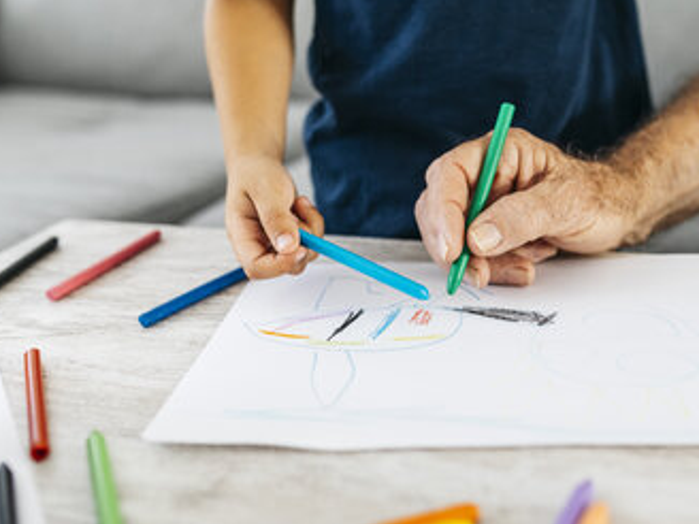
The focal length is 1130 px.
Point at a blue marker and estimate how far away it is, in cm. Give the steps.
Pixel: (363, 265)
Opposite edges: (299, 231), (427, 297)
Apparent size = sqrt((427 - 299)**2 + (297 - 231)**2) = 144 px
True size ~ 7.6 cm
Distance = focal length * true size / apparent size = 1130 * 7.6 / 144 = 59.6 cm
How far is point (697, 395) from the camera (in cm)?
50.6
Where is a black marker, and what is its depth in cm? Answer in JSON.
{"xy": [5, 275], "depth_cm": 63.9}
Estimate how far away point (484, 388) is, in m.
0.515
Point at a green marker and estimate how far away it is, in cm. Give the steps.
Pixel: (482, 188)
Opposite edges: (450, 292), (508, 103)
Apparent size = sqrt((508 - 450)**2 + (292 - 103)**2) = 198 px
True size ~ 10.6 cm
Distance = focal length * true size / apparent size = 1130 * 10.6 / 198 = 60.5 cm
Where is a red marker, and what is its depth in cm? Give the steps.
Pixel: (103, 267)
Opposite edges: (47, 297), (158, 233)
Apparent size = sqrt((158 - 47)**2 + (297 - 233)**2) = 128 px
True size ~ 7.2 cm
Distance = focal length * true size / apparent size = 1130 * 7.2 / 128 = 63.6 cm
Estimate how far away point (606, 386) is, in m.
0.514
